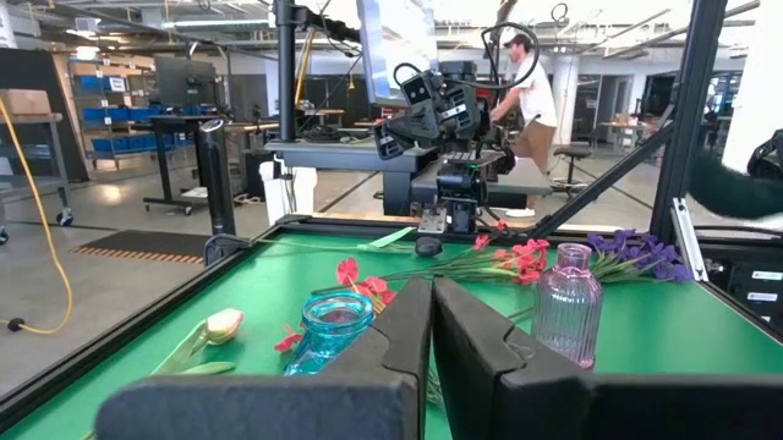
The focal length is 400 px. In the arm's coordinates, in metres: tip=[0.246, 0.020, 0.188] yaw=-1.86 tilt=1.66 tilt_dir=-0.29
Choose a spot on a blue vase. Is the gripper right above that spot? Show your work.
Blue vase: at (333, 329)
Where the gripper would land: below the picture
Gap right in the picture ≈ -0.048 m
Gap up in the picture ≈ 0.124 m
Picture right, in the arm's axes = (cos(yaw), sin(yaw)) = (cos(-1.86), sin(-1.86)) = (-0.285, -0.958)
Picture up, in the arm's axes = (-sin(yaw), cos(yaw)) = (0.958, -0.285)
Move = gap right × picture right + gap up × picture up = -0.048 × (-0.285, -0.958) + 0.124 × (0.958, -0.285) = (0.132, 0.011) m
Goal = tip + move = (0.246, 0.020) + (0.132, 0.011) = (0.378, 0.031) m
Distance to move = √(0.132² + 0.011²) = 0.132 m
Lined up (within 0.02 m)? 0.132 ≥ 0.02, so no
